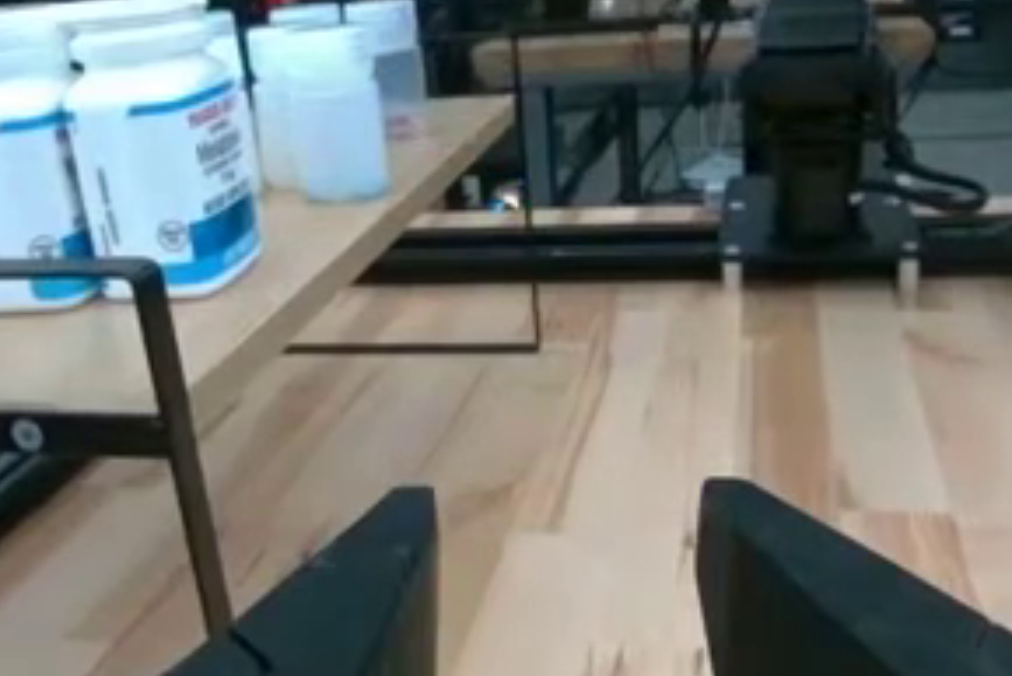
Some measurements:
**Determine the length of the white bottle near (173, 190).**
Maybe 7.3 centimetres.

